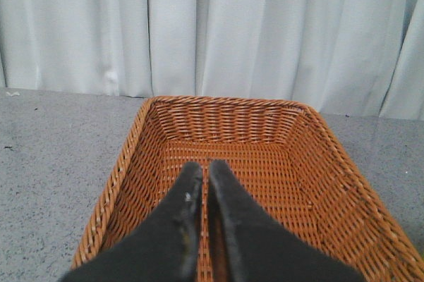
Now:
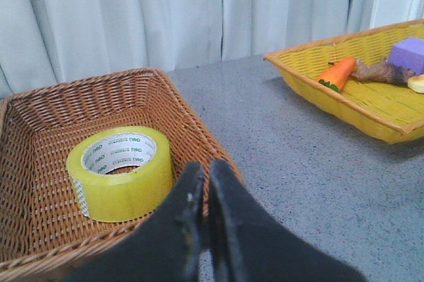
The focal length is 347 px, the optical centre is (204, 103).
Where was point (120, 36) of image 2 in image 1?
[271, 63]
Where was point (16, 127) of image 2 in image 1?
[153, 130]
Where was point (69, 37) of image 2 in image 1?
[221, 52]
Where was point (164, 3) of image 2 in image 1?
[329, 38]
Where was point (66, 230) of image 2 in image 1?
hidden
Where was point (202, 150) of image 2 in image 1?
[372, 228]
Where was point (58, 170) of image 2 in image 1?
hidden
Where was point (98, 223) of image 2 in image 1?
hidden
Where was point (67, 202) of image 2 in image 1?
hidden
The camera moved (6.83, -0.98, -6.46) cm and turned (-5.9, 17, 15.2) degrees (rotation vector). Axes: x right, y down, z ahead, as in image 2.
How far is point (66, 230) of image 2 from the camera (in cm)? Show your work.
Same point in image 1: hidden, so can't triangulate
Depth by eye ≈ 35.8 cm
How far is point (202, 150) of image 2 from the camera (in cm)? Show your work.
Same point in image 1: (372, 228)
Lens distortion: small
Without the rotation = (372, 228) rotated by (5.9, -17, -15.2) degrees = (275, 150)
Shift in x = 275 - 202 = 73 px
Pixels from centre = 275 - 204 = 71 px
Depth = (focal length × move right - pixels from centre × move ahead) / shift = (347 × 6.83 - 71 × (-6.46)) / 73 = (2370.01 - (-458.66)) / 73 = 2828.67 / 73 = 38.7 cm
